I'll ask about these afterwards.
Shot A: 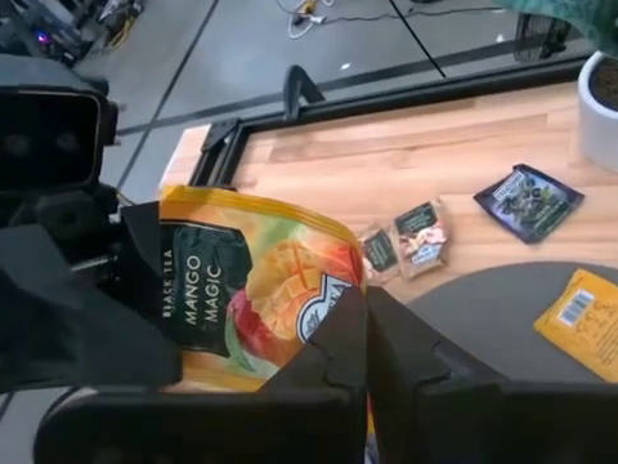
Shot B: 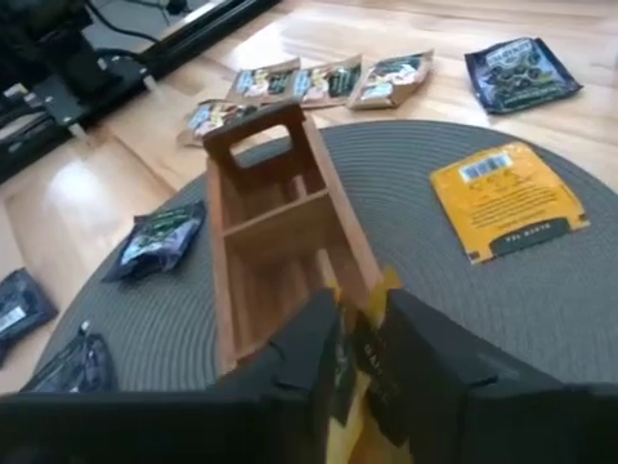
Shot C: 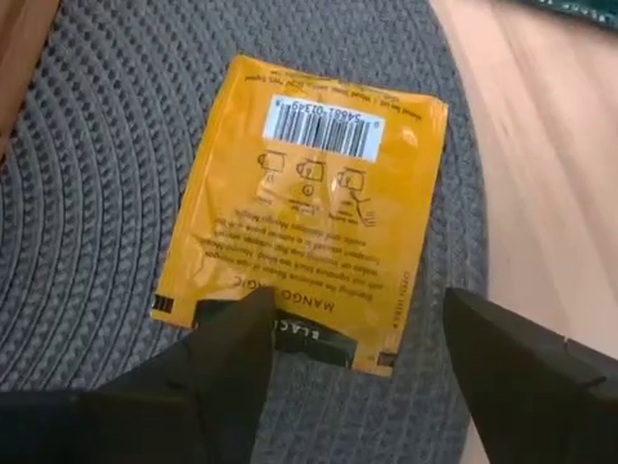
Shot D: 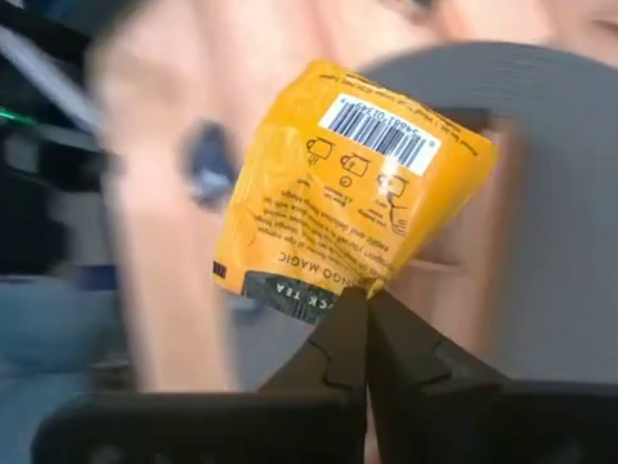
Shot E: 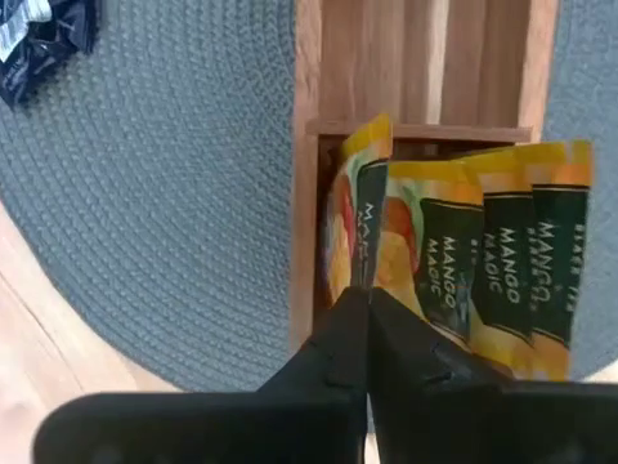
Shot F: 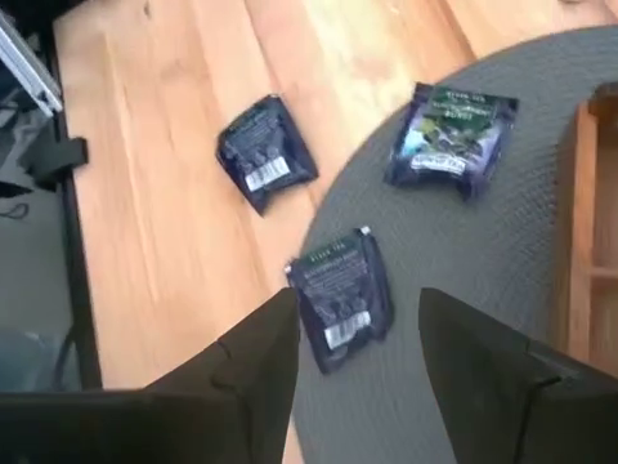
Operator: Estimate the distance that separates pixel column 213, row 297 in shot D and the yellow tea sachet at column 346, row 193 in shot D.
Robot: around 32 cm
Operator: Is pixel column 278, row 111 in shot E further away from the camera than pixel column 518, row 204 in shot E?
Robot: yep
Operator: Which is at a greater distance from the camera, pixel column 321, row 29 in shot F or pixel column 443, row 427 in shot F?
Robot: pixel column 321, row 29 in shot F
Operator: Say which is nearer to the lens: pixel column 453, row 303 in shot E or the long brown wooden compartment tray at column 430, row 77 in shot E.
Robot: pixel column 453, row 303 in shot E
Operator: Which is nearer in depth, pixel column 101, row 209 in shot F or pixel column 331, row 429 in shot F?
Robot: pixel column 331, row 429 in shot F
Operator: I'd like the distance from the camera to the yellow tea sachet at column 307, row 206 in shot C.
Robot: around 11 cm
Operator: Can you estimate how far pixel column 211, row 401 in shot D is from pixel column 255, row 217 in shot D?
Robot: around 9 cm
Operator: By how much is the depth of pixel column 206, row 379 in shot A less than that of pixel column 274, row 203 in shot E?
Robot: 6 cm
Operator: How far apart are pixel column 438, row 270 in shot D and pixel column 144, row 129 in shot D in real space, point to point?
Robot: around 40 cm
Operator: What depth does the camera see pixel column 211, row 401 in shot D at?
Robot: around 3 cm
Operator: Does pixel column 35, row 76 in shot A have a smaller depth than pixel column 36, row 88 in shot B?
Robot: yep
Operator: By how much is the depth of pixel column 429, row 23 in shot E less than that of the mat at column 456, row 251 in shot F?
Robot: 8 cm
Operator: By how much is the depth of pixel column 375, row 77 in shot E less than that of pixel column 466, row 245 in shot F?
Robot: 8 cm
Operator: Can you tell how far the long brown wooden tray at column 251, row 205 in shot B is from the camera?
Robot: around 30 cm
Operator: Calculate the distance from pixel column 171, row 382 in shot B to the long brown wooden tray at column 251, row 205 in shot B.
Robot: around 13 cm
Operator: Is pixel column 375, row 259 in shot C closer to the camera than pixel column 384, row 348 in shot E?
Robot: nope
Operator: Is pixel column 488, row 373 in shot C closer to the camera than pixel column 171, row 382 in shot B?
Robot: yep
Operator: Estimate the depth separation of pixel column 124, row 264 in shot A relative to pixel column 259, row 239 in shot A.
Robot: around 6 cm
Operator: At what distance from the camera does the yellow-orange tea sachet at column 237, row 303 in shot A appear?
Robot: around 12 cm
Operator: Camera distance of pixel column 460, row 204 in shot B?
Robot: around 25 cm
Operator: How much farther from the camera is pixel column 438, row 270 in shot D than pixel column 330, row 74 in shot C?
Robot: 11 cm
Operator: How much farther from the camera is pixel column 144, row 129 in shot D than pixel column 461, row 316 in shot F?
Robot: 40 cm
